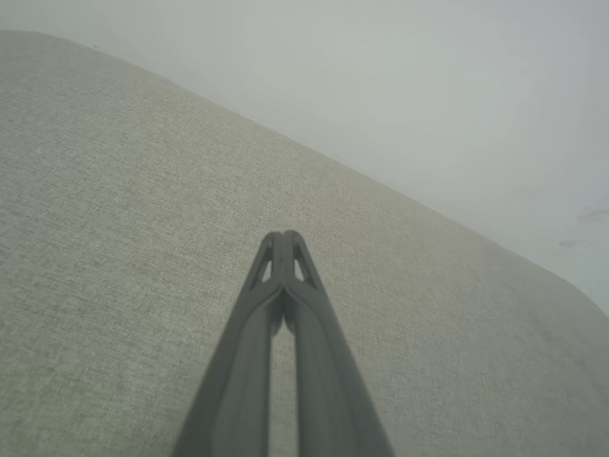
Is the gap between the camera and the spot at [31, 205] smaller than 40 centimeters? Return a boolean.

true

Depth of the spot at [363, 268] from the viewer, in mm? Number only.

291

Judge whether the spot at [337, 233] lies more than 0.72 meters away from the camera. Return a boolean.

false

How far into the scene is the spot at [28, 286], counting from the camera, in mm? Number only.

156

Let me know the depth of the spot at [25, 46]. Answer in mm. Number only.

322

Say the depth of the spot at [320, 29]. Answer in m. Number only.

0.515

